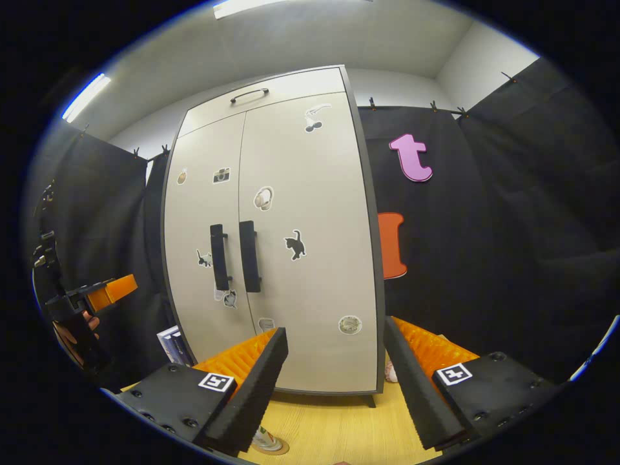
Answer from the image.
Along the camera's viewing axis, the point at <441, 186> is 808 millimeters out.
As far as I can tell, the point at <199, 322> is 416 millimeters from the camera.
From the point at <472, 116> to the point at <243, 165> it is 1191 millimeters.
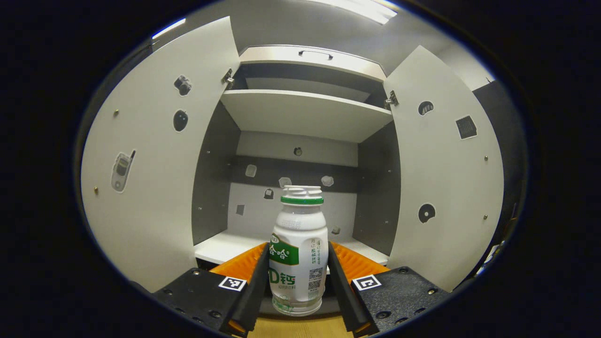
Along the camera's viewing axis, the point at <288, 228> is 110 millimeters out.
As far as I can tell, the point at <299, 182> is 532 millimeters from the camera.
From the point at <370, 138> to the point at <193, 76> it is 555 millimeters.
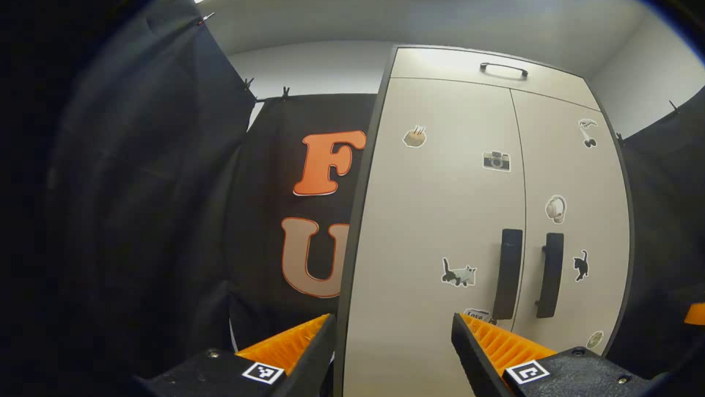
Along the camera's viewing axis, the point at <328, 72> is 1447 millimeters out.
As far as I can tell, the point at <402, 378> is 244 millimeters from the camera.
From the point at <488, 149> to the point at <402, 378> it is 428 millimeters.
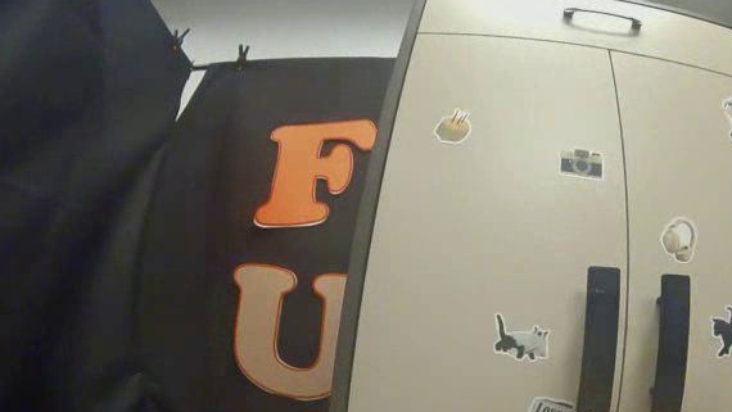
Along the camera's viewing axis, the point at <722, 107> is 347 millimeters out.
As far as I can tell, the point at <184, 103> is 1084 millimeters from the camera.
From the point at <184, 103> to the point at <722, 107> it is 1223 millimeters.
